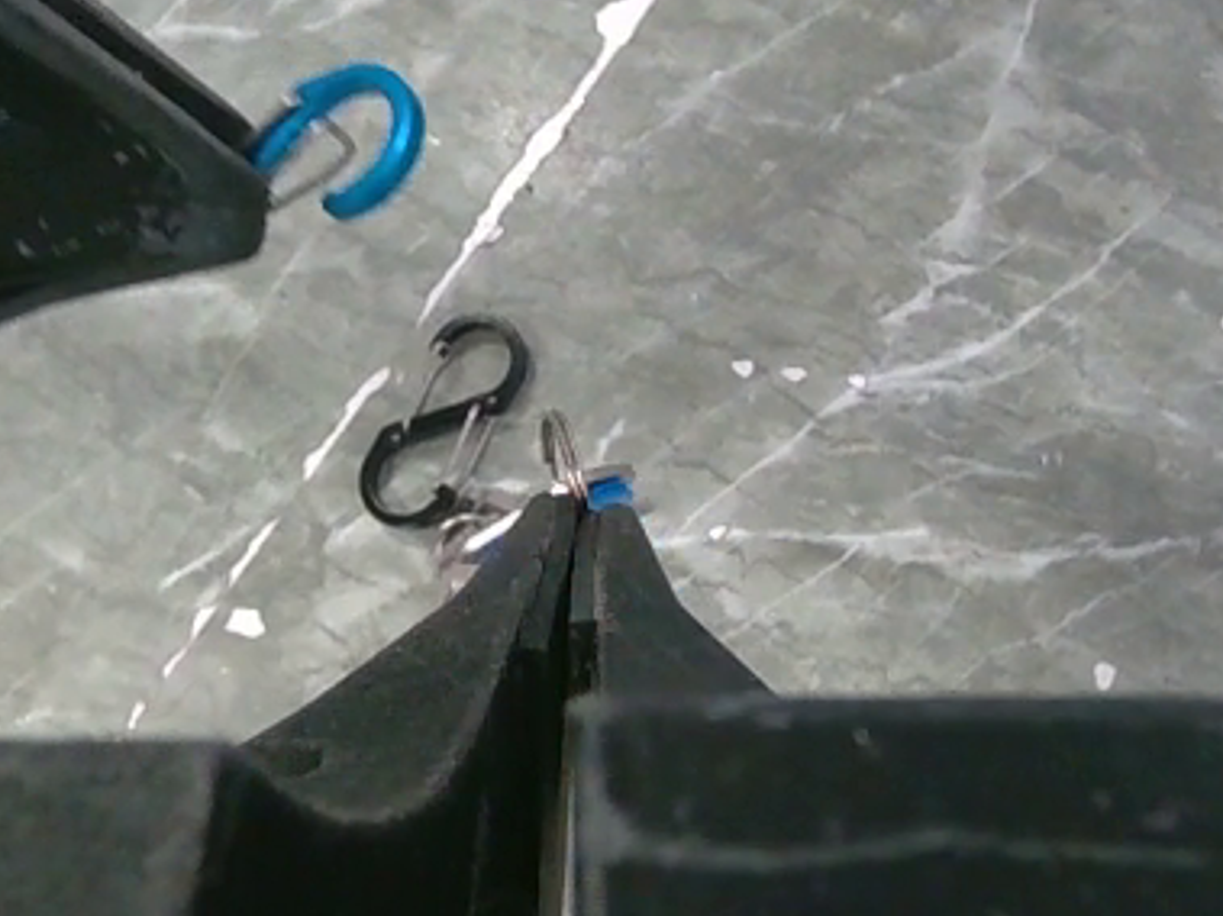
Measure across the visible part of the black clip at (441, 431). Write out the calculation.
Actual span: about 5.1 cm
Endpoints: (394, 528), (497, 320)
Span in the image = sqrt((497 - 394)^2 + (528 - 320)^2) = 232 px
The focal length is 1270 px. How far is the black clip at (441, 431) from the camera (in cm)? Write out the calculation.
Distance = focal length * actual span / span in the image = 1270 * 5.1 / 232 = 27.9 cm
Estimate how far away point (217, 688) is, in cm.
27.5
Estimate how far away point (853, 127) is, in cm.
28.1
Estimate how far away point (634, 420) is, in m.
0.273
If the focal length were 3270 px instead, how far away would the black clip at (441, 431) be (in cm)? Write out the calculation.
Distance = focal length * actual span / span in the image = 3270 * 5.1 / 232 = 71.9 cm
